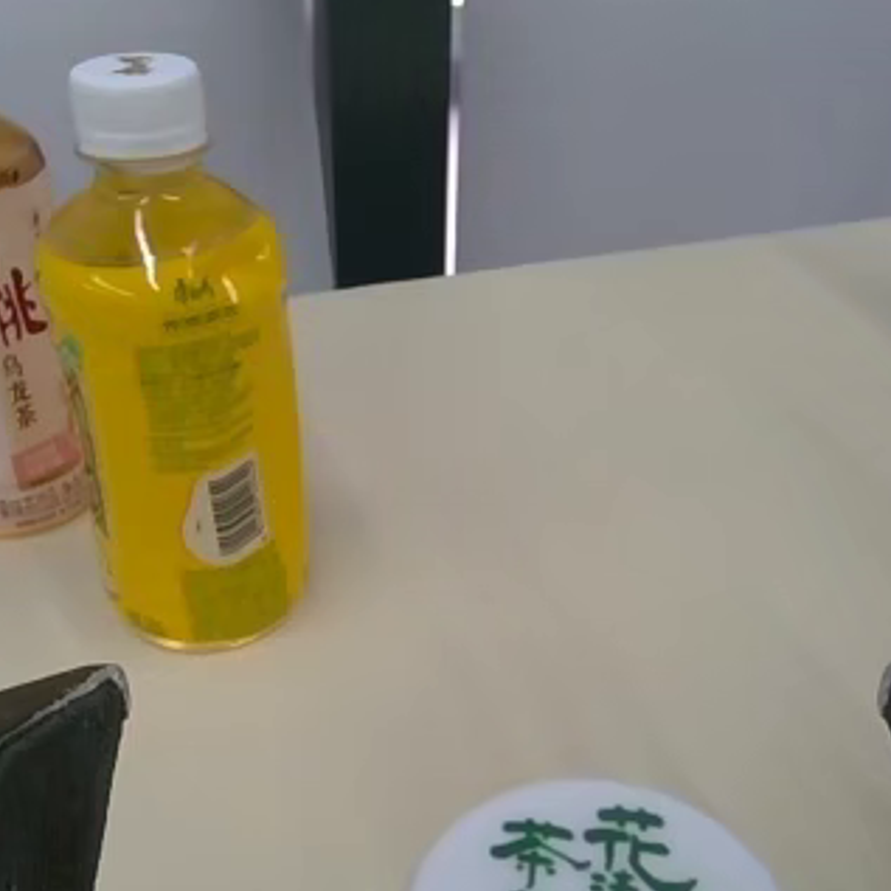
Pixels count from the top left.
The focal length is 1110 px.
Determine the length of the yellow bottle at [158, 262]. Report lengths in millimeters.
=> Approximately 156 millimeters.
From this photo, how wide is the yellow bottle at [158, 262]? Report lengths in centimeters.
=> I'd estimate 5.5 centimeters.
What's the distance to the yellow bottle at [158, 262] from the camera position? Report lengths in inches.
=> I'd estimate 10.1 inches.
